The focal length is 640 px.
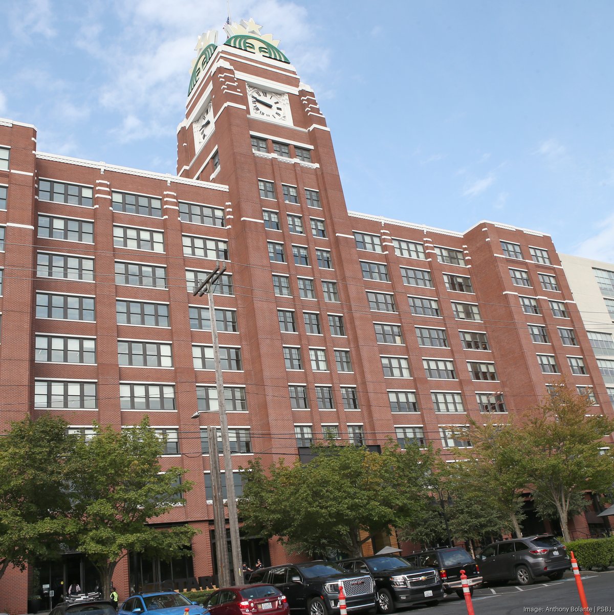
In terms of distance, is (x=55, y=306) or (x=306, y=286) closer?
(x=55, y=306)

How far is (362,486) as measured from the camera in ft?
115

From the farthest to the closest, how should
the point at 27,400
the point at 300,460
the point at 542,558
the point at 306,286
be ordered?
the point at 306,286 → the point at 300,460 → the point at 27,400 → the point at 542,558

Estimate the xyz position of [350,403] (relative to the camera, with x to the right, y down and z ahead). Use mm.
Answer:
(3378, 7495, 50312)

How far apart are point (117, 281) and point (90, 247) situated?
3.08m

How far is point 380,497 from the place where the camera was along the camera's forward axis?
1353 inches

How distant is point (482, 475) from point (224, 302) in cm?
2235

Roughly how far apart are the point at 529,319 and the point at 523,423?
82.8ft

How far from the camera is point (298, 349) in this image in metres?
50.0

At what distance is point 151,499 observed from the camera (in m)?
30.0

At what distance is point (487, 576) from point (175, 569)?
20592 millimetres

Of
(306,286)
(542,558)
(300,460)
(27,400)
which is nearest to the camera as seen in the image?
(542,558)

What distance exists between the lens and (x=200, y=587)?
125 feet

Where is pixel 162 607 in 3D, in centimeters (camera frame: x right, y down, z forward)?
(-424, 881, 1891)

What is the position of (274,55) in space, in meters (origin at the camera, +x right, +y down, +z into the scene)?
(-3.22, -24.99, 63.75)

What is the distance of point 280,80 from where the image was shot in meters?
61.9

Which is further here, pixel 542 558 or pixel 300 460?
pixel 300 460

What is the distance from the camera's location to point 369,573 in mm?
22359

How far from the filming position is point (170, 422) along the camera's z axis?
42.5 metres

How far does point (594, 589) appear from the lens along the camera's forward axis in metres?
20.1

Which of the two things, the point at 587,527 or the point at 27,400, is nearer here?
the point at 27,400

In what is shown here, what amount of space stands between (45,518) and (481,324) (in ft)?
153

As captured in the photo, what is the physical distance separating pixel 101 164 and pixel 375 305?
25323 millimetres
